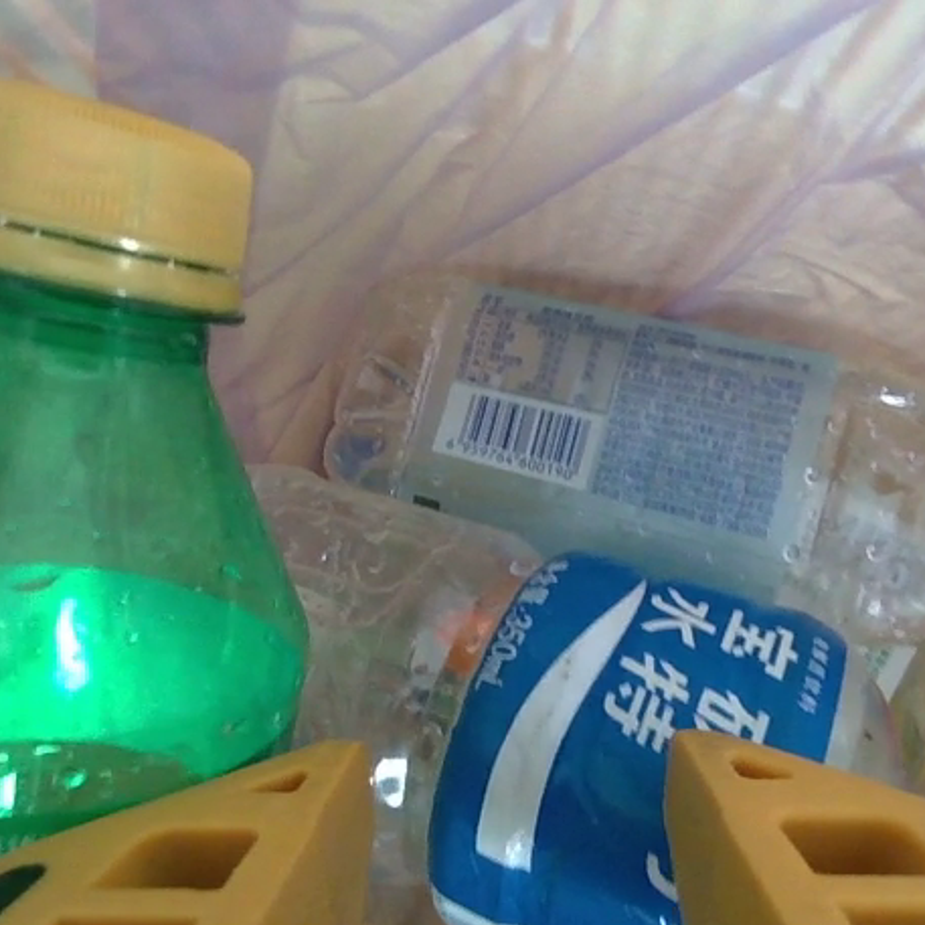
To drag the blue-labelled bottle at (616,751) away from the centre of the photo, which way should it be pulled, left or right?
Right
Would a person facing the camera need to reach to their left to get the blue-labelled bottle at (616,751)?
Yes
If we cropped this photo down to only its right half, would the green bottle at (71,610) still be in it?
No
If a horizontal line swept up the image from its bottom edge, which would it touch first, the green bottle at (71,610) or the yellow cap at (86,193)?
The green bottle
In the camera image, which side of the green bottle at (71,610), right or left, is the one nearer the gripper?
Right
